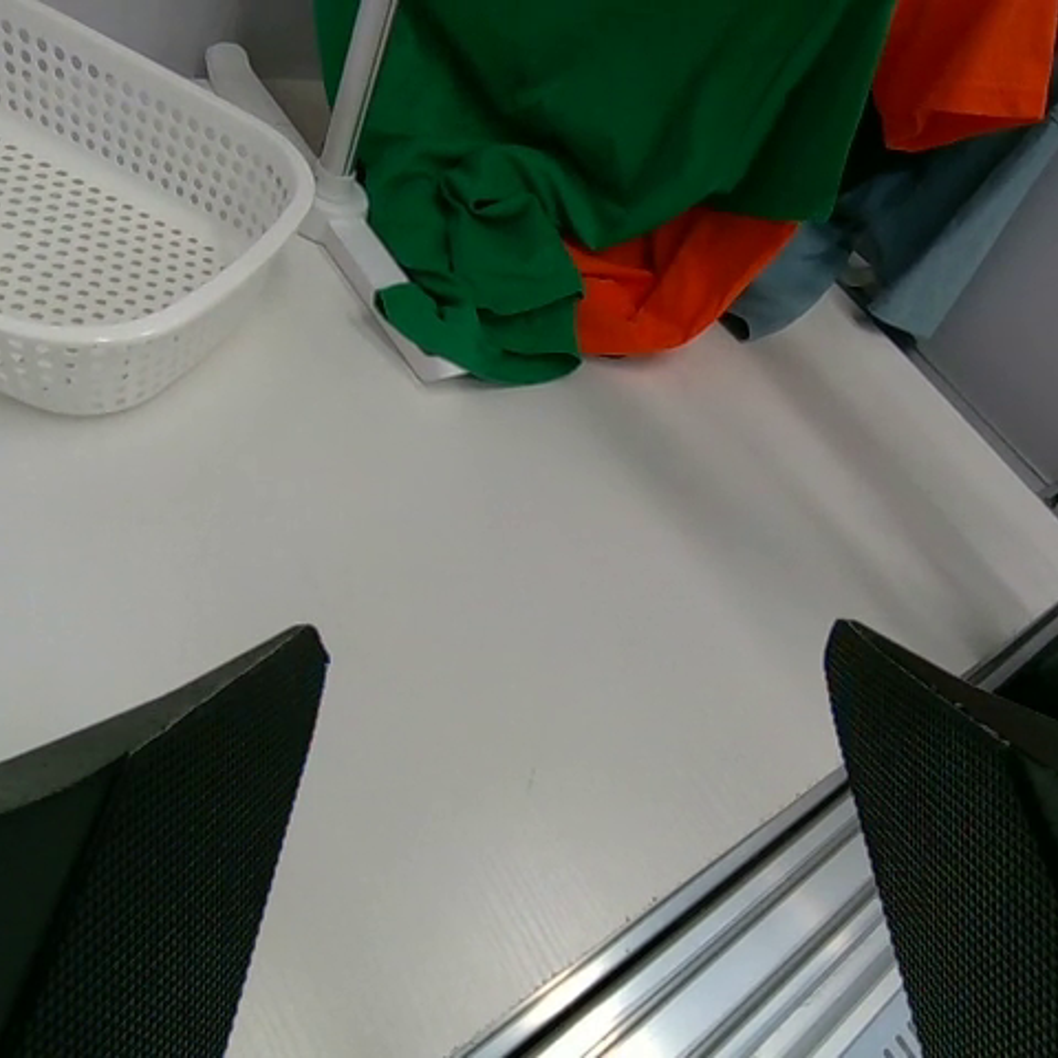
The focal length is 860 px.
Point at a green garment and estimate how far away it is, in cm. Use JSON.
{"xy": [532, 122], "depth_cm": 66.0}
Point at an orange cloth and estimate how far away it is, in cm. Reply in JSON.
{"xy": [966, 65], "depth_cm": 54.3}
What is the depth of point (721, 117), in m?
0.60
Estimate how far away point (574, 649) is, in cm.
49.9
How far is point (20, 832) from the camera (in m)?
0.07
